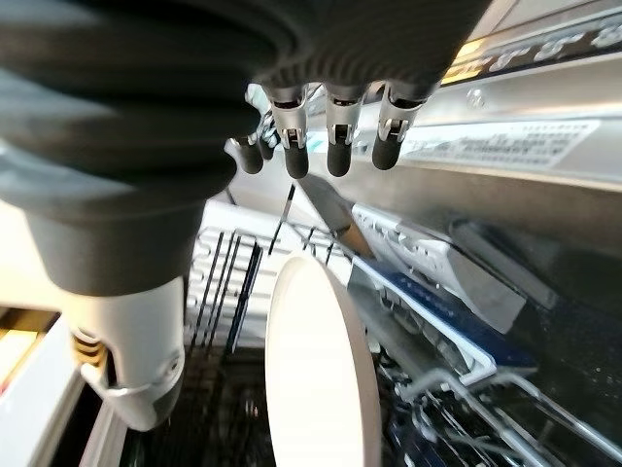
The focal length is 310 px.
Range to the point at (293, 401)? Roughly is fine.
roughly 30 cm
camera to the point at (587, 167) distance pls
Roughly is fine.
roughly 11 cm
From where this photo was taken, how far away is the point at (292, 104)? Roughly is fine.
roughly 12 cm
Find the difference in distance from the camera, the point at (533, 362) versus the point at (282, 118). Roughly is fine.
roughly 2 cm
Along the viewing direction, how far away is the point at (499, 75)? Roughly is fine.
roughly 14 cm
